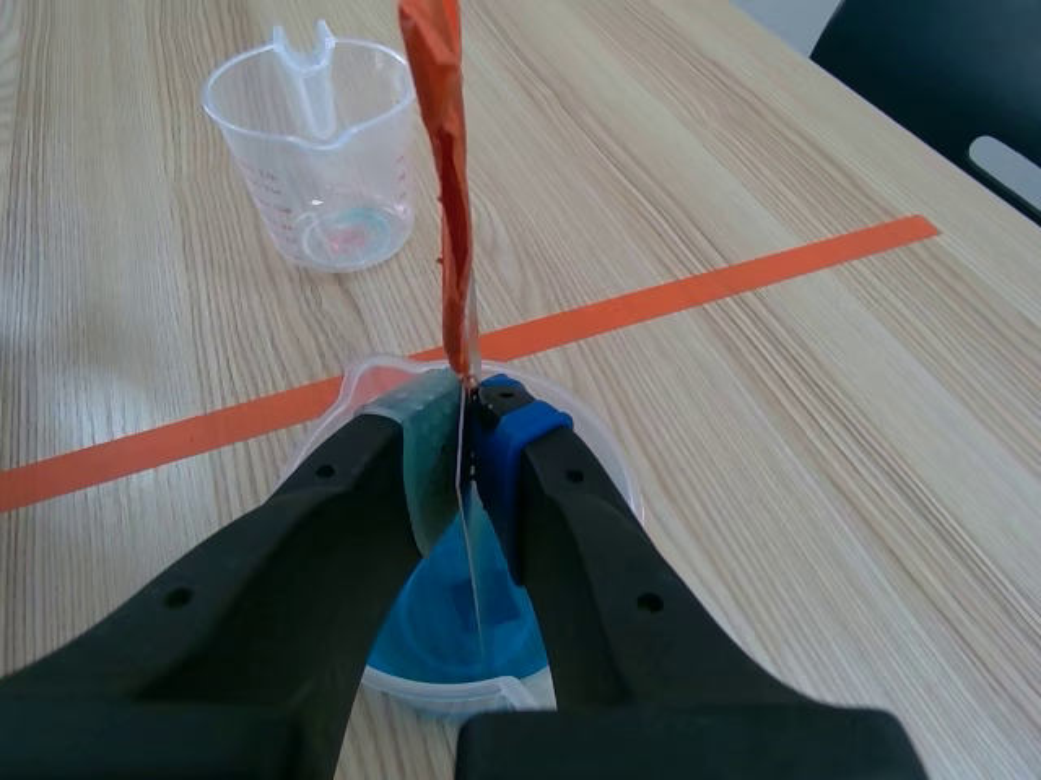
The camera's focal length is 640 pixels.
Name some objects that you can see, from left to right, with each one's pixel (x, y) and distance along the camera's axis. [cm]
orange tape strip: [28, 485], 25.7 cm
clear plastic measuring cup: [384, 208], 31.1 cm
black chair: [955, 73], 54.4 cm

